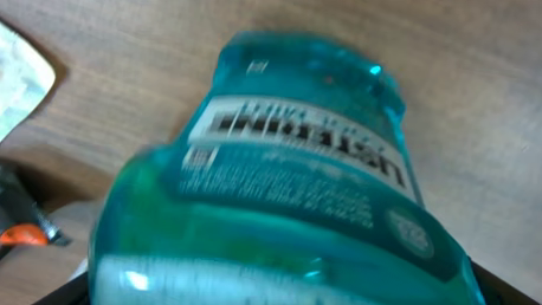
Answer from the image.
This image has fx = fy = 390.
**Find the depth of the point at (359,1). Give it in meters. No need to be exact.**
0.16

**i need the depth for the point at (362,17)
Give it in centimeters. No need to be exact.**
16

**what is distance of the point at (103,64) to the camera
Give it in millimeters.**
187

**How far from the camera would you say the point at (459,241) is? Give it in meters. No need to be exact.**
0.21

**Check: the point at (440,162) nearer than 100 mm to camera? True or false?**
False

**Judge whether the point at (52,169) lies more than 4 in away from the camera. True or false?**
True

